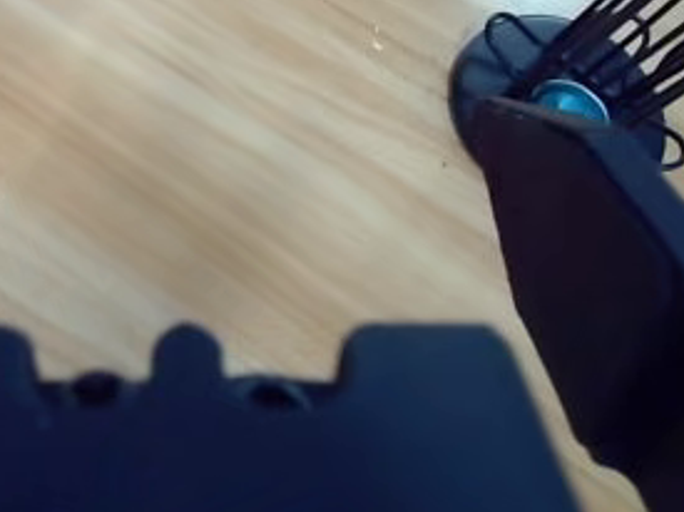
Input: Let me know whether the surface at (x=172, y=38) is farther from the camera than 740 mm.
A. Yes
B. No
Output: B.
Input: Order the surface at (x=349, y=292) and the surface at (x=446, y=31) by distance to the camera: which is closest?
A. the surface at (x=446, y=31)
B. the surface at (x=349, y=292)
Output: B.
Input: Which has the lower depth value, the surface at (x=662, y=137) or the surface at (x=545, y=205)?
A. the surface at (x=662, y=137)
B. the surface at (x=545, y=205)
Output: B.
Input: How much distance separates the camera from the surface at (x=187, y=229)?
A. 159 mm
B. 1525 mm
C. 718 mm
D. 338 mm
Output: D.
